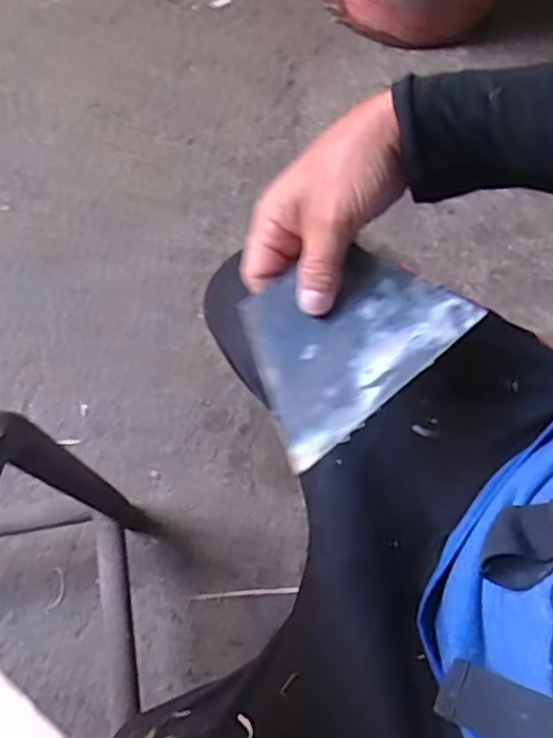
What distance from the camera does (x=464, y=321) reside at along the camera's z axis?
397 millimetres

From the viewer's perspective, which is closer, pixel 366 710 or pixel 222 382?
pixel 366 710

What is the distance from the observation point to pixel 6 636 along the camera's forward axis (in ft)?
2.25

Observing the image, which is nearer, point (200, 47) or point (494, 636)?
point (494, 636)

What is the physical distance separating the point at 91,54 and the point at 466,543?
0.81m

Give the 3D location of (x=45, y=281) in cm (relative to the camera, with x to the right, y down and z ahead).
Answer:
(-28.3, -10.7, 81.4)

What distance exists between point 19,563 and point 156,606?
0.15m

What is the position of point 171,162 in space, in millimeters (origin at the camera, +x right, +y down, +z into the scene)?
(-138, -272, 865)

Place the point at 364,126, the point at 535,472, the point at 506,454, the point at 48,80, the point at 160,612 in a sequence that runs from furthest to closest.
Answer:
1. the point at 48,80
2. the point at 160,612
3. the point at 506,454
4. the point at 535,472
5. the point at 364,126

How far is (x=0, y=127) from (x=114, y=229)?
0.22 meters

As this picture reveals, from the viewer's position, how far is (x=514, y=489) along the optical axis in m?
0.43

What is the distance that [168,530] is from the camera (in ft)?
2.39

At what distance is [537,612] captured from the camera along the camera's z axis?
35.4 cm

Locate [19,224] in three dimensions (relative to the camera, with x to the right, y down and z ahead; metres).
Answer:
(-0.324, -0.183, 0.835)

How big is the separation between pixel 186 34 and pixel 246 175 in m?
0.25

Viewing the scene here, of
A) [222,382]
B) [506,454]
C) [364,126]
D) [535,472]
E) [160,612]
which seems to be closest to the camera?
[364,126]

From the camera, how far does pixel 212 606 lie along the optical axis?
27.56 inches

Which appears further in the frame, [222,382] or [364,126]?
[222,382]

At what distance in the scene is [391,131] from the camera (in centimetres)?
36.0

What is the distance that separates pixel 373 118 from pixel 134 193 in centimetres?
54.6

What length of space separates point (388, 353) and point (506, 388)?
12.6cm

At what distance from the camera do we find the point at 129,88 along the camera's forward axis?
892 mm

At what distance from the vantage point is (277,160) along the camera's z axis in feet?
2.85
